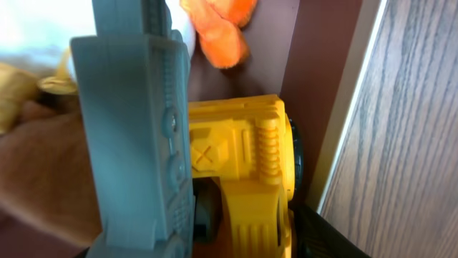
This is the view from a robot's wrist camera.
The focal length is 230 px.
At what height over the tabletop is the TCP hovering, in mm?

91

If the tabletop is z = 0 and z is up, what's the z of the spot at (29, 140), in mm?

66

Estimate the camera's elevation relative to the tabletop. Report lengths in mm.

170

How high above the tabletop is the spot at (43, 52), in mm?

55

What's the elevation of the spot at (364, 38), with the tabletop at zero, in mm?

80

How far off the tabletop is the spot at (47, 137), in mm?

63

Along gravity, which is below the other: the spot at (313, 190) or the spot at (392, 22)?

spot at (392, 22)

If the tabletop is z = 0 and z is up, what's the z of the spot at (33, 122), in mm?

61

